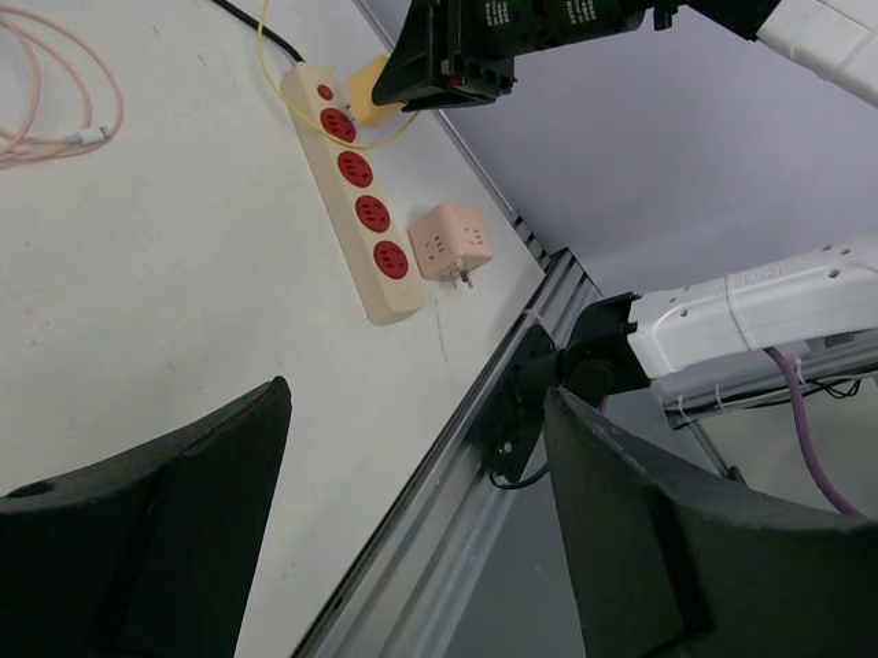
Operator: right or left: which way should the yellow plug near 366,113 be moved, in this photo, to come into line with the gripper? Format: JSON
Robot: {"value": "right"}
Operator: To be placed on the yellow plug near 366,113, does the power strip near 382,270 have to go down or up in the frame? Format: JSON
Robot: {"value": "up"}
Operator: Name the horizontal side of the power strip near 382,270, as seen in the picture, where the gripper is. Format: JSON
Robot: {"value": "right"}
